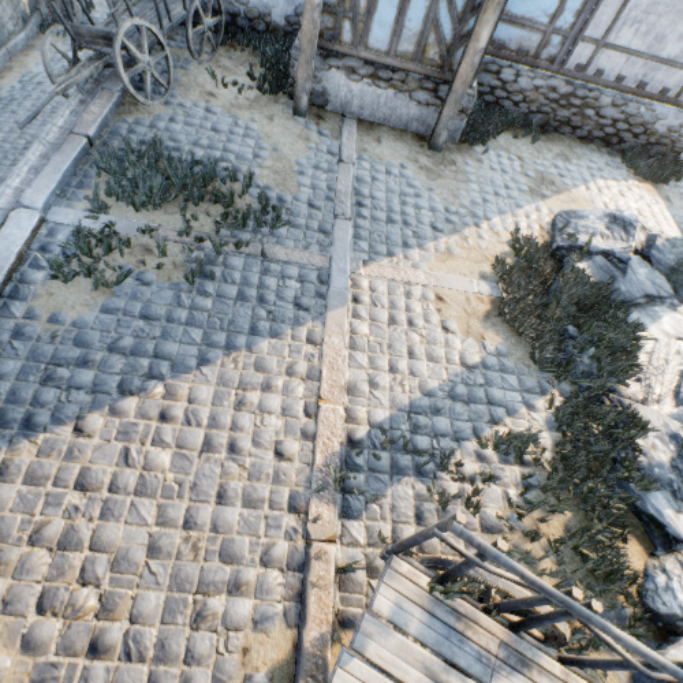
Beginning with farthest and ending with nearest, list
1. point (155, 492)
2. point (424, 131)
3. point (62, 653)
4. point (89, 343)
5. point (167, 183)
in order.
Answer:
point (424, 131) → point (167, 183) → point (89, 343) → point (155, 492) → point (62, 653)

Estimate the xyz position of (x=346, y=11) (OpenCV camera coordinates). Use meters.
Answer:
(0.06, -5.34, 7.15)

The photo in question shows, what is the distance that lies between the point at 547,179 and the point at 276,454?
24.5ft

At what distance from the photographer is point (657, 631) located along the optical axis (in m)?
4.32

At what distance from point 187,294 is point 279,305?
3.76 ft

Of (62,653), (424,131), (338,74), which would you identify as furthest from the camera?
(424,131)

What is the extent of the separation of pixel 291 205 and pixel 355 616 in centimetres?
544

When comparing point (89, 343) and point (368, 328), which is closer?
point (89, 343)

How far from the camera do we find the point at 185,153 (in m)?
6.92

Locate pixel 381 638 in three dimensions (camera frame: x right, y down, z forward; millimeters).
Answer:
(277, 2081, 3043)

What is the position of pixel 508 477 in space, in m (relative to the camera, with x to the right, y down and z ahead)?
(1.86, 1.52, 4.92)

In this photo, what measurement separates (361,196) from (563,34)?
5.23m

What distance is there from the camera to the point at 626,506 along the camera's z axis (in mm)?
4721

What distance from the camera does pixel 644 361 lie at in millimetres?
5986

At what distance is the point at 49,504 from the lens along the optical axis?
12.7ft

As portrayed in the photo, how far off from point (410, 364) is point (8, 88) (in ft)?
41.7

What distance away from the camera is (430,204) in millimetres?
7424

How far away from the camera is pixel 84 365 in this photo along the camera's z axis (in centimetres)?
465

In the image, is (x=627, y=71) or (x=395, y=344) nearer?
(x=395, y=344)

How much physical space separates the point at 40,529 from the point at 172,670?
1655 millimetres

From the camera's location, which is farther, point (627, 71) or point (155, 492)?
point (627, 71)

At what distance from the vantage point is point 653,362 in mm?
5969

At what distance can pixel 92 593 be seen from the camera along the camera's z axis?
357 centimetres
